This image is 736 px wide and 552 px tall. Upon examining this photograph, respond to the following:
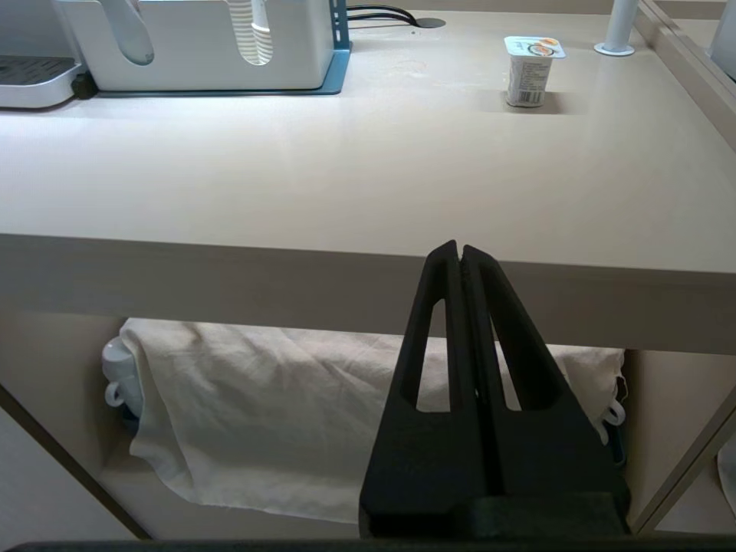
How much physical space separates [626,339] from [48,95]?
677 mm

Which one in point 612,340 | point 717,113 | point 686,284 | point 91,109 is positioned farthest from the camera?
point 91,109

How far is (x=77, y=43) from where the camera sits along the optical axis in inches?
24.88

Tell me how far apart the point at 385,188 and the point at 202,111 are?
27.3 centimetres

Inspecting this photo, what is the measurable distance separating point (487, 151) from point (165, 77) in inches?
15.85

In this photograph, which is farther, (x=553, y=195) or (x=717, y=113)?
(x=717, y=113)

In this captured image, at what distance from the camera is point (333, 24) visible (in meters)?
0.702

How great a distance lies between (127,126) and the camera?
1.899ft

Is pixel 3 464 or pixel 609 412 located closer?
pixel 609 412

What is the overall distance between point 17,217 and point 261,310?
0.220m

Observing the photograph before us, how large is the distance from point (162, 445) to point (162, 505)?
0.127 meters

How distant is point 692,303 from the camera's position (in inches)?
14.46

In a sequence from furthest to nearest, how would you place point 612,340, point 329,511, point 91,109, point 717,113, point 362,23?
1. point 362,23
2. point 329,511
3. point 91,109
4. point 717,113
5. point 612,340

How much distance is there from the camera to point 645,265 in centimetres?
35.5

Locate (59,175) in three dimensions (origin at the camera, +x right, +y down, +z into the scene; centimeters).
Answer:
(-29.1, -9.5, 50.4)

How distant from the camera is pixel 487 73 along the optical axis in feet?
2.130

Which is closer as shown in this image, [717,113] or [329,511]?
[717,113]

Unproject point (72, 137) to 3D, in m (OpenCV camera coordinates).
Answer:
(-0.313, -0.148, 0.566)

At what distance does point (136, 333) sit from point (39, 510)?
0.387 m

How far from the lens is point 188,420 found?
783 mm

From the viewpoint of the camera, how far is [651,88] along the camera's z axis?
59.2 centimetres

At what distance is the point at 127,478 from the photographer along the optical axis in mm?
811

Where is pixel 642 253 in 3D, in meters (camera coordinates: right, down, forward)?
(0.212, -0.018, 0.365)
